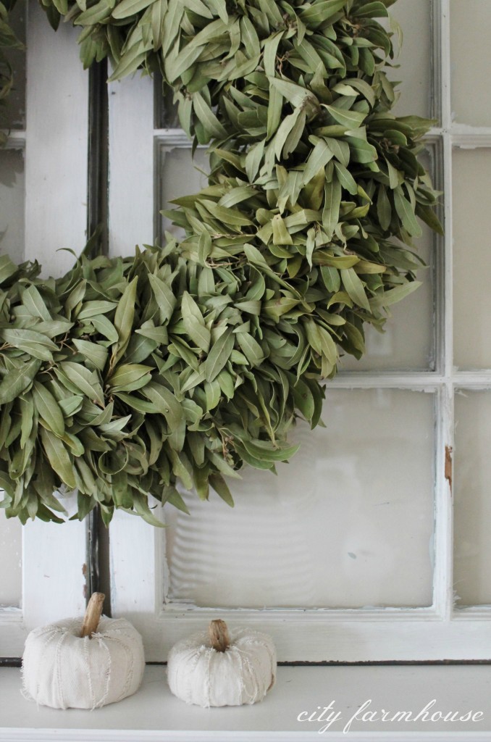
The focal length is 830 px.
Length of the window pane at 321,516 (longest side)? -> 28.4 cm
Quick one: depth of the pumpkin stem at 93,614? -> 70.4 cm
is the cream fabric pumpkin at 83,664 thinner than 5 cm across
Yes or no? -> no
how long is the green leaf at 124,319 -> 7.4 cm
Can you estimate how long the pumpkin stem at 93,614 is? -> 3.8 cm
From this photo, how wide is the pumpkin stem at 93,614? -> 1.3 cm
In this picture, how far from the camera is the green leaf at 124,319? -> 66.5 cm
